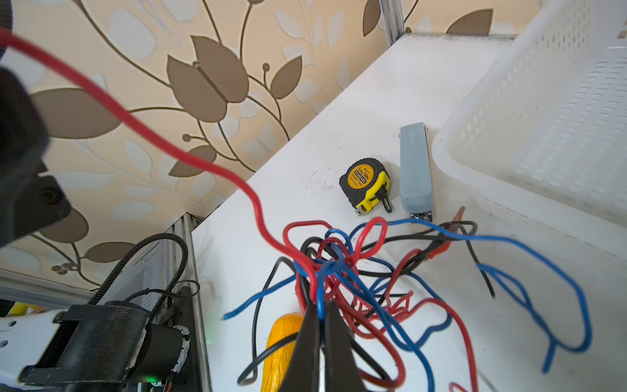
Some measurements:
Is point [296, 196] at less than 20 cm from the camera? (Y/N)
N

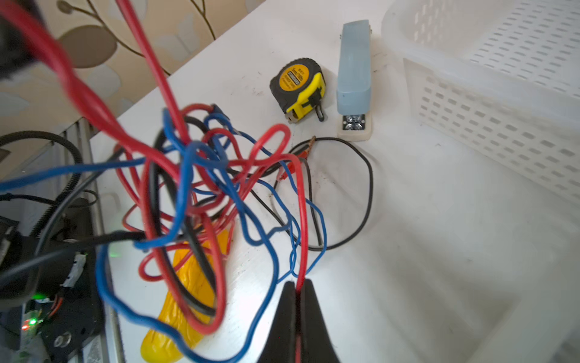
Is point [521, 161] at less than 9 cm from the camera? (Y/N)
N

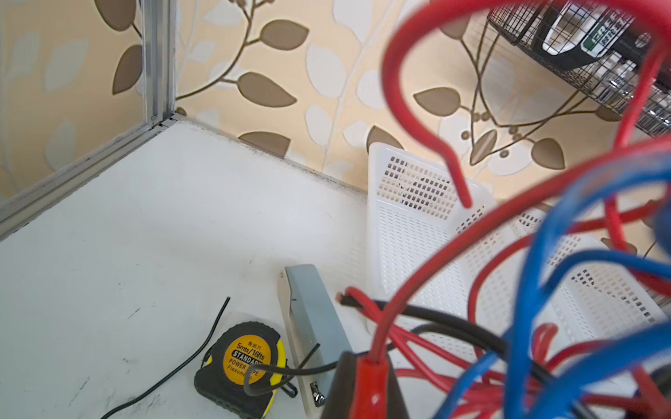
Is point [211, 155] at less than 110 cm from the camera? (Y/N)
Y

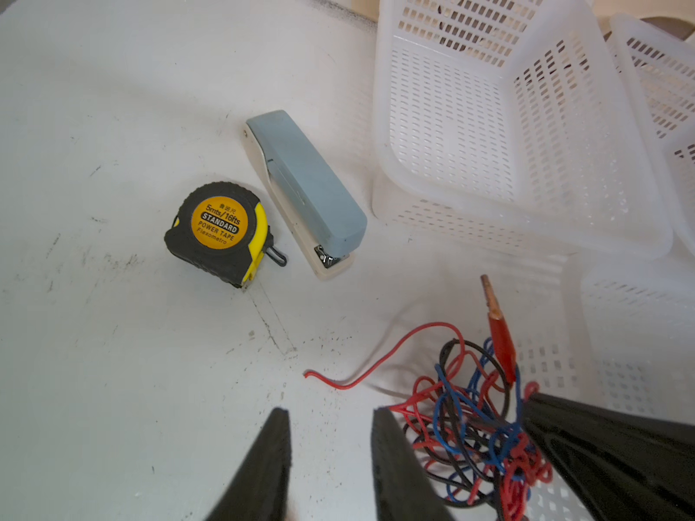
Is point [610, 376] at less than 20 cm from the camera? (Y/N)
N

